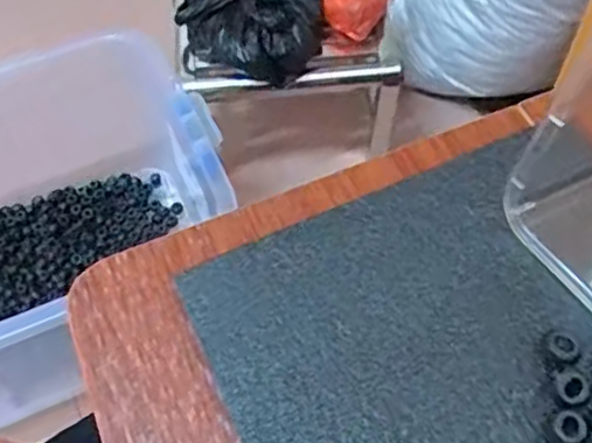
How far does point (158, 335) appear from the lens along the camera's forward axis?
1.159ft

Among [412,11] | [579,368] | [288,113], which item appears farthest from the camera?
[288,113]

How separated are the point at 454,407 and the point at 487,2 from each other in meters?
0.667

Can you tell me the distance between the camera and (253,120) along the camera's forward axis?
115.3 centimetres

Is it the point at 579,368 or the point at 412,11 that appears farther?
the point at 412,11

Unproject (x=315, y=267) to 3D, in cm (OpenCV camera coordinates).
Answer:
(1.0, 2.4, 35.5)

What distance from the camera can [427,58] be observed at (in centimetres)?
100.1

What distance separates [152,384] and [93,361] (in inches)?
1.25

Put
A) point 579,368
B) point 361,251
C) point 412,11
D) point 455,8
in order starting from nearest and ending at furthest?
point 579,368 → point 361,251 → point 455,8 → point 412,11

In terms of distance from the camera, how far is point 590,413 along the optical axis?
0.307 m

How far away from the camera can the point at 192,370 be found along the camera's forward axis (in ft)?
1.128

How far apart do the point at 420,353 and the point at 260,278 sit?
8.7cm

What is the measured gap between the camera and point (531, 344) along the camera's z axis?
33.1 cm

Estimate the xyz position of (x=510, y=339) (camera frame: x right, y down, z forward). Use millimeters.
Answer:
(103, 57, 334)

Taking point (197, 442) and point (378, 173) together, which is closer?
point (197, 442)

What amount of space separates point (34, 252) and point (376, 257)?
72.0 centimetres

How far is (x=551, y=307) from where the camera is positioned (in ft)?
1.115

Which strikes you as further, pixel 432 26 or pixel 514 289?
pixel 432 26

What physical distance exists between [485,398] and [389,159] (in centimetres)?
14.7

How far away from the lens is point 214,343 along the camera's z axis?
0.339 meters

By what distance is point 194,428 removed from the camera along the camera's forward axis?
0.331m

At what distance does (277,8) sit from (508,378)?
23.80 inches

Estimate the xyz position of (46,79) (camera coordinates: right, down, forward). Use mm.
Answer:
(-455, -258, 1241)
